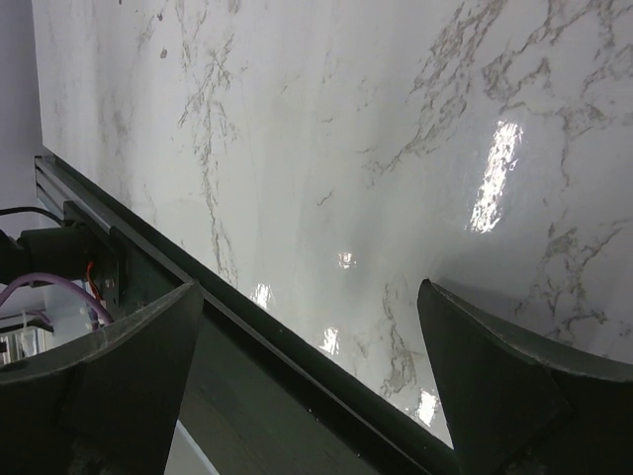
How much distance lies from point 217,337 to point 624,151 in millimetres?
248

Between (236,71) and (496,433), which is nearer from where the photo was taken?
(496,433)

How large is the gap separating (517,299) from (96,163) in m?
0.438

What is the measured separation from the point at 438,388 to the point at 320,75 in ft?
0.459

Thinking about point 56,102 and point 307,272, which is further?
point 56,102

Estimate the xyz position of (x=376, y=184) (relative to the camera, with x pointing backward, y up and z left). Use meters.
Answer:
(-0.164, 0.023, -0.026)

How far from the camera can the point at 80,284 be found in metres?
0.498

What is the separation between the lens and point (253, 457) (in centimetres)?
25.6

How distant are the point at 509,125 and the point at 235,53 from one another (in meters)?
0.161

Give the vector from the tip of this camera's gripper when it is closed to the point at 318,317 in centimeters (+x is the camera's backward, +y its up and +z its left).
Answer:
(-5.0, -2.0, -0.4)

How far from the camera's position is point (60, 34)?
45.9cm

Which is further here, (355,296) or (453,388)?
(355,296)

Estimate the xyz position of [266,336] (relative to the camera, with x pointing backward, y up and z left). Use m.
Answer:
(-0.251, -0.064, 0.031)

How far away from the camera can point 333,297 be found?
0.190 meters

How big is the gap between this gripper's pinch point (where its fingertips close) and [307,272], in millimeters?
52

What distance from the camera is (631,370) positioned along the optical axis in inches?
2.73

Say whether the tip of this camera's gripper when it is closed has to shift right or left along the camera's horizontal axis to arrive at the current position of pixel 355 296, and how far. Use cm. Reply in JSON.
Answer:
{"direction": "right", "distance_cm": 2.1}

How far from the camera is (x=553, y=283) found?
4.74 inches

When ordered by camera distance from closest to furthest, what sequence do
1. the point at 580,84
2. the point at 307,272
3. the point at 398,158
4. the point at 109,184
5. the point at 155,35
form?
the point at 580,84 < the point at 398,158 < the point at 307,272 < the point at 155,35 < the point at 109,184

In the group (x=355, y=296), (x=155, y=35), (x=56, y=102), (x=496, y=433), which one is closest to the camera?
(x=496, y=433)

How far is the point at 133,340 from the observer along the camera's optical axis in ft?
0.305

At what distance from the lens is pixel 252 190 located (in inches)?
8.87

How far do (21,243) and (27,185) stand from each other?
1.110ft

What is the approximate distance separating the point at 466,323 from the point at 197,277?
0.242 meters

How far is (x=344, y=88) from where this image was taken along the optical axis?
16.9 centimetres

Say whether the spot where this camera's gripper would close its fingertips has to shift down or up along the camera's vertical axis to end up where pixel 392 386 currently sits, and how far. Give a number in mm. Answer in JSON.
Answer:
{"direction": "down", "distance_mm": 45}

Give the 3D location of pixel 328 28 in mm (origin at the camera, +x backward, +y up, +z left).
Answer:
(-171, 94, -6)
